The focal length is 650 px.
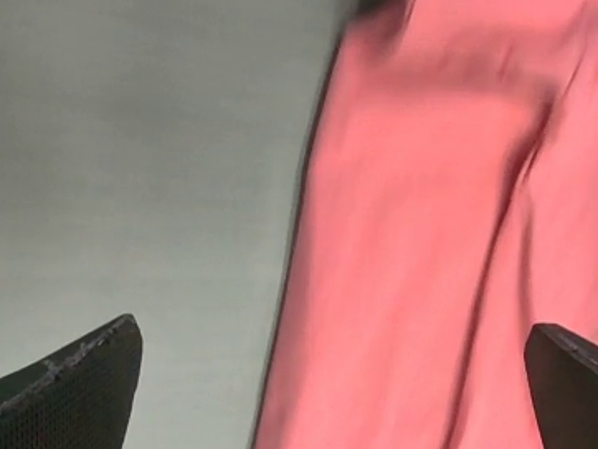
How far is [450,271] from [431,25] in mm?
115

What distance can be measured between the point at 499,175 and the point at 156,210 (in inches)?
6.60

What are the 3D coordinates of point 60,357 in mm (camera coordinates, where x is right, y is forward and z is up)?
(-42, 118, -24)

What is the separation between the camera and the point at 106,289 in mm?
247

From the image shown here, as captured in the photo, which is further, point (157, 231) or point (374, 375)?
point (374, 375)

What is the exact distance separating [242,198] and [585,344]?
0.548ft

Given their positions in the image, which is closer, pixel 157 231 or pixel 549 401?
pixel 549 401

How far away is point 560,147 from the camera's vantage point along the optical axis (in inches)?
12.99

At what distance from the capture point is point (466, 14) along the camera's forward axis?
0.965ft

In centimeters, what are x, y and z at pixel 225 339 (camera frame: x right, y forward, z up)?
(-3.0, 26.9, -4.8)

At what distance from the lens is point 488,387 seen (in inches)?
13.14

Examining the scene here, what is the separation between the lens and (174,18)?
243 mm

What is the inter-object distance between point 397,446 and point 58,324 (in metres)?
0.171

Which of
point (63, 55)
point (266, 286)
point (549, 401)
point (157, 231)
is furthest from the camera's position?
point (266, 286)

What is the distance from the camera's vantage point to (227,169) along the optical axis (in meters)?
0.259

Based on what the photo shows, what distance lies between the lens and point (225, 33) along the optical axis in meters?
0.251

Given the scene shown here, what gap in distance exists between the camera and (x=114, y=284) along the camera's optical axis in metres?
0.248

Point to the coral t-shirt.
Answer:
[484, 203]
